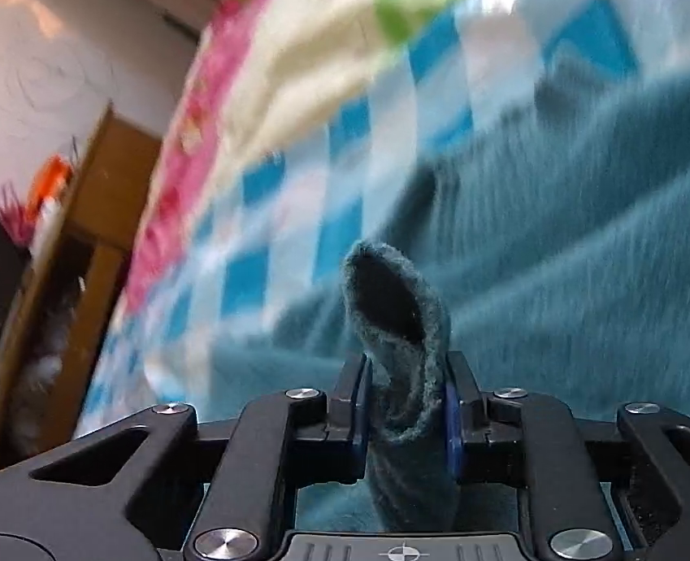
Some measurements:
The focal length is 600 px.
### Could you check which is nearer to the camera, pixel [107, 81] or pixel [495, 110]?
Pixel [495, 110]

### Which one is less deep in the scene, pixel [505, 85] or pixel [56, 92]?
Pixel [505, 85]

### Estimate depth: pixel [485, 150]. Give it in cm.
29.2 centimeters

